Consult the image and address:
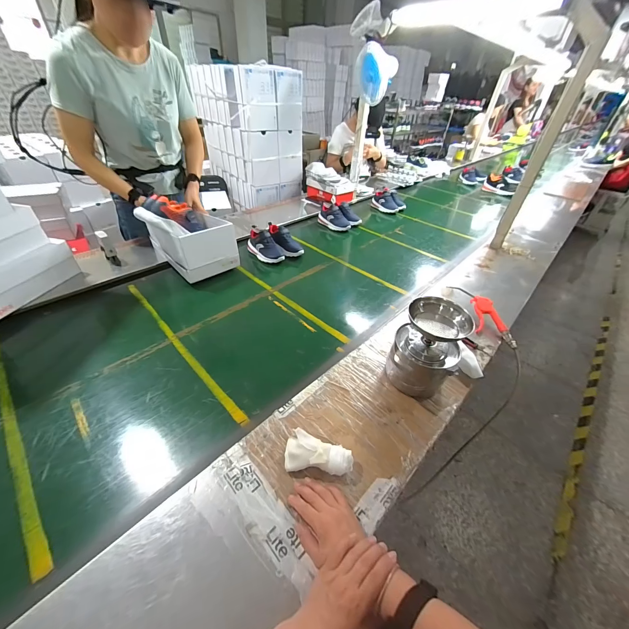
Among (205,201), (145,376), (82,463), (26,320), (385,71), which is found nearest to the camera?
(82,463)

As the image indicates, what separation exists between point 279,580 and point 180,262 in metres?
0.873

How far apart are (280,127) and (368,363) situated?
1528 millimetres

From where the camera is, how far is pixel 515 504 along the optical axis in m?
1.171

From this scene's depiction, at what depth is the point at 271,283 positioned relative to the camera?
4.060 ft

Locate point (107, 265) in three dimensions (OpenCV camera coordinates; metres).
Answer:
(-0.764, -0.182, 1.023)

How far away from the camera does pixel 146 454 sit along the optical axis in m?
0.541

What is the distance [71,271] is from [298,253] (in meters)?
0.794

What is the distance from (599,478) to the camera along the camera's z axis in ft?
4.074

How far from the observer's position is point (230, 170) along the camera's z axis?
186.5 cm

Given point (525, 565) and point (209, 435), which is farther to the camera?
point (525, 565)

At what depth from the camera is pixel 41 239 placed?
84.9 cm

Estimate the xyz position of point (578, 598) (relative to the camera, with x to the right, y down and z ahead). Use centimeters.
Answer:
(89.1, 95.9, 93.4)

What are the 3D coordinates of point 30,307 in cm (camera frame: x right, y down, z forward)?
(-84.6, -2.2, 82.6)

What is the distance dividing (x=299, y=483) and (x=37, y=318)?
95.0 centimetres

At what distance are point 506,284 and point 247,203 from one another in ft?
5.051

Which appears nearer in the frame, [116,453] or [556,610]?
[116,453]

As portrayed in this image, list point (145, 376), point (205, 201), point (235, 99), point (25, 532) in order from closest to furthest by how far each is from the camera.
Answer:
point (25, 532) → point (145, 376) → point (235, 99) → point (205, 201)

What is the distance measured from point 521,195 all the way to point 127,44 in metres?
1.565

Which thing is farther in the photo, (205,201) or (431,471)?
(205,201)

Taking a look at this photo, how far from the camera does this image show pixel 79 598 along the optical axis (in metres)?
0.371

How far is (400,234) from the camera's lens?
1436 millimetres

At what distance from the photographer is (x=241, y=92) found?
4.678ft
